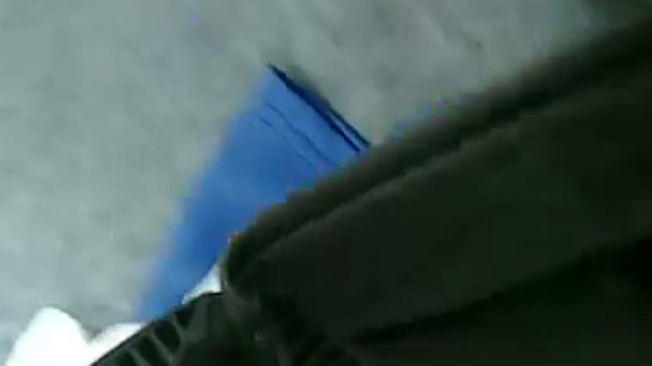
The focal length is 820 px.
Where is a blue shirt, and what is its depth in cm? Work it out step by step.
Location: (252, 175)
Edge pixels: (148, 278), (326, 100)
Size in the image = √((326 − 148)² + (278 − 100)²) = 252 px
True size ≈ 10.3 cm
Depth = focal length × true size / size in the image = 820 × 10.3 / 252 = 33.5 cm
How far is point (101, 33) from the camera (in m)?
0.367
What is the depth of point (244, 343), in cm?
12.5
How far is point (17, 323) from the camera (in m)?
0.361
